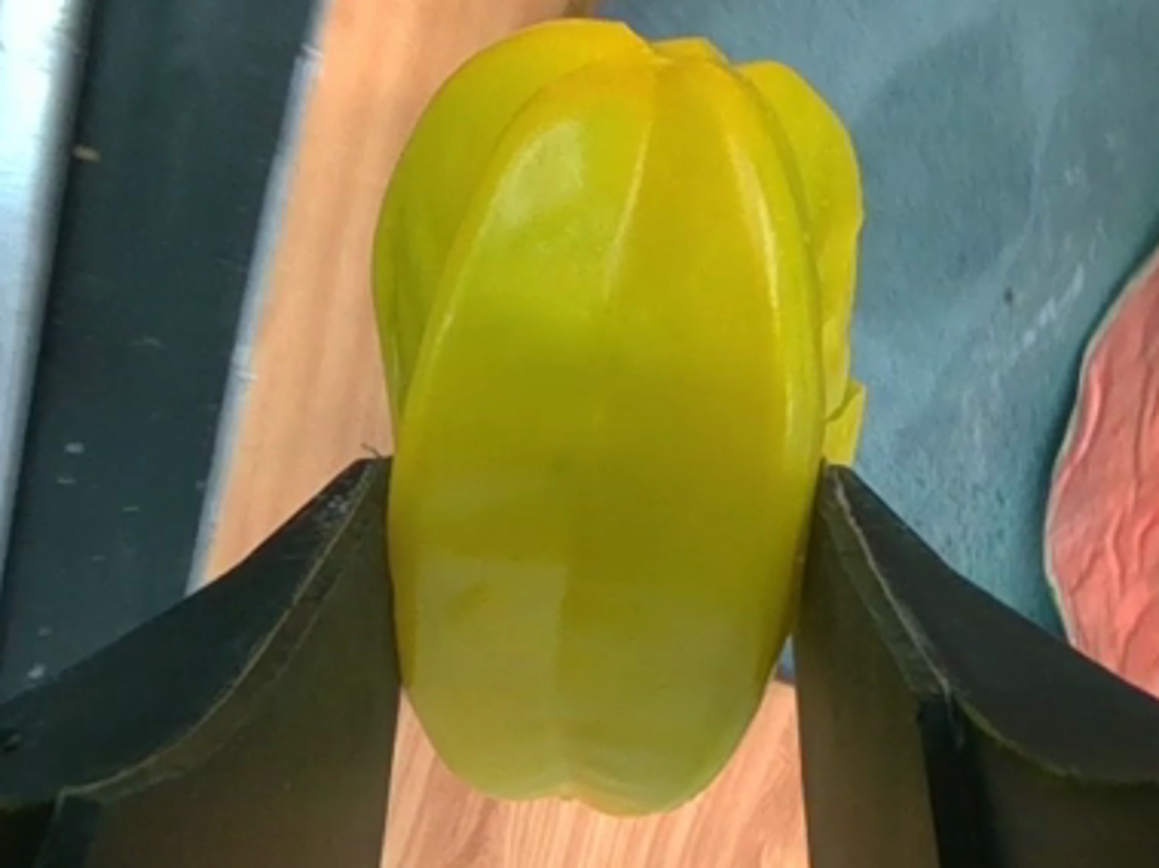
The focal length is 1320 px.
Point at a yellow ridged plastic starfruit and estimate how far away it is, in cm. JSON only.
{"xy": [619, 218], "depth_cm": 12.5}
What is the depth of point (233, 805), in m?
0.078
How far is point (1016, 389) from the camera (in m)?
0.273
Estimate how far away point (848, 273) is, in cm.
14.6
